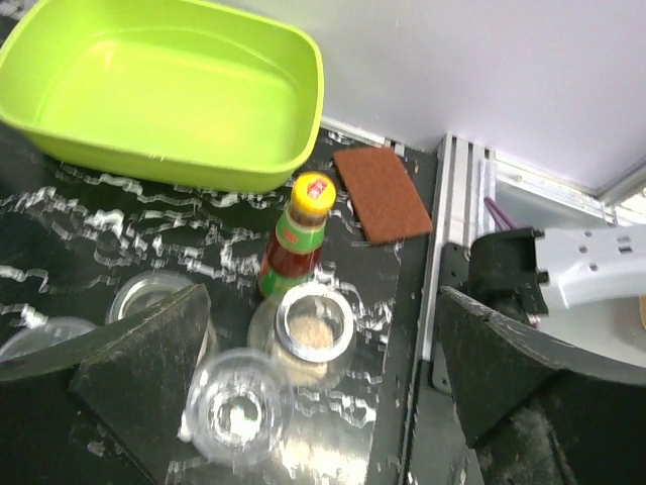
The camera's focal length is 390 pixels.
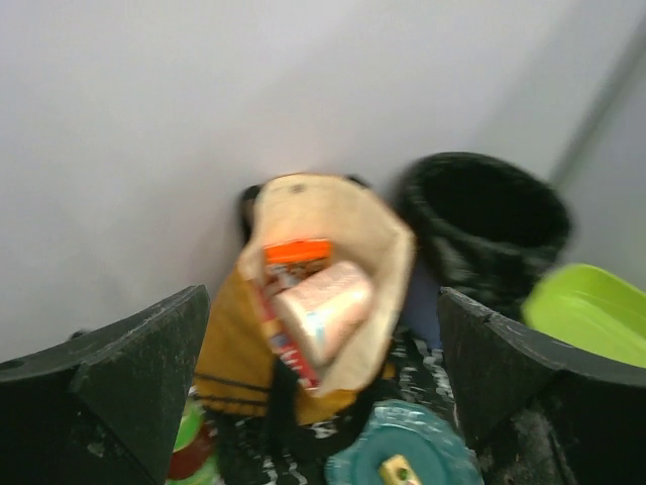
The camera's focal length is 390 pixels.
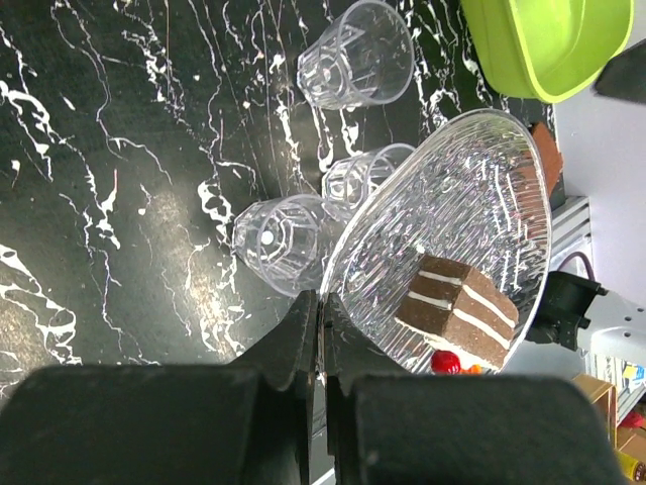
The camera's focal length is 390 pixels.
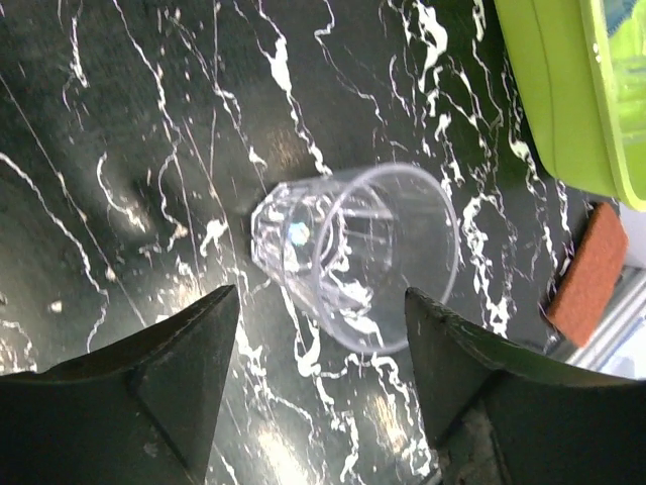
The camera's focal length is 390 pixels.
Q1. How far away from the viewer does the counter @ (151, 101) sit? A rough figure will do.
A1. around 19 cm

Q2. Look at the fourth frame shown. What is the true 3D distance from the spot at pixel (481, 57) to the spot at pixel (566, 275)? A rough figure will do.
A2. around 26 cm

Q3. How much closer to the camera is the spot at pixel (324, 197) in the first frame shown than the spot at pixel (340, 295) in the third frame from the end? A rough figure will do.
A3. 21 cm

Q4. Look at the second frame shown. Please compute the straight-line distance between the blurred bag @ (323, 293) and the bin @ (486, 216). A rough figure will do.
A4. around 38 cm

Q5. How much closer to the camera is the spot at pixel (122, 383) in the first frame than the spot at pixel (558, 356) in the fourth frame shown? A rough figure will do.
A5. 37 cm

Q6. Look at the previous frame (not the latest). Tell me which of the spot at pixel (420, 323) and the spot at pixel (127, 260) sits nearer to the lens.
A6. the spot at pixel (420, 323)

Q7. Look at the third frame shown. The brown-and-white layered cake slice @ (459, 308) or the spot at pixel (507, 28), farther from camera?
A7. the spot at pixel (507, 28)

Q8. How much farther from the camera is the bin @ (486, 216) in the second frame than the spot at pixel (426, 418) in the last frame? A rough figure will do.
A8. 60 cm

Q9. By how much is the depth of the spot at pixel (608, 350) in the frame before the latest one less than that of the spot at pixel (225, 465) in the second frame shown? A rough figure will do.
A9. 9 cm

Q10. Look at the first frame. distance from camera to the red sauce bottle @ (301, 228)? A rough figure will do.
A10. around 32 cm

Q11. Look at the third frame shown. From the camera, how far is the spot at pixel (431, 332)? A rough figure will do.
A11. around 16 cm

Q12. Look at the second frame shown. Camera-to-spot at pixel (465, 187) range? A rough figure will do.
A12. around 70 cm

